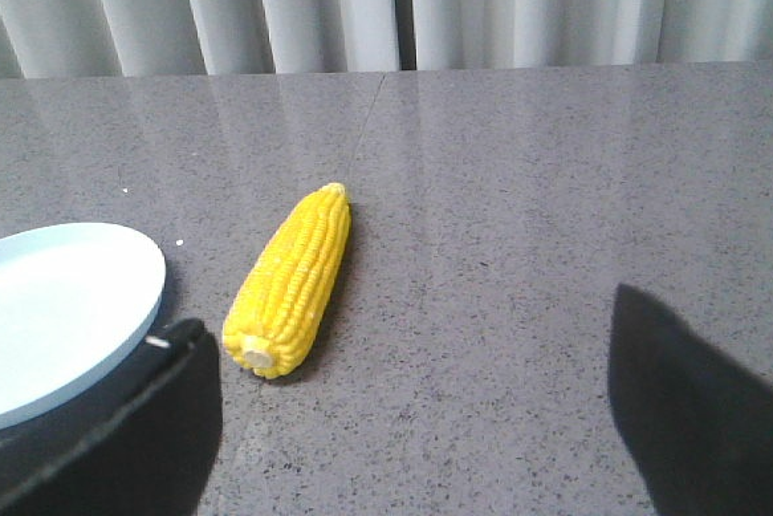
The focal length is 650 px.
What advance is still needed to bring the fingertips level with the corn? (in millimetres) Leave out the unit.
211
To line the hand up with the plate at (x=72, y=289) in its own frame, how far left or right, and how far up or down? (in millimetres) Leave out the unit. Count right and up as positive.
-235, -158
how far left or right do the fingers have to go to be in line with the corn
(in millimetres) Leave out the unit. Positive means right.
-78
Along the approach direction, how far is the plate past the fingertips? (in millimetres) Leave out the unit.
300
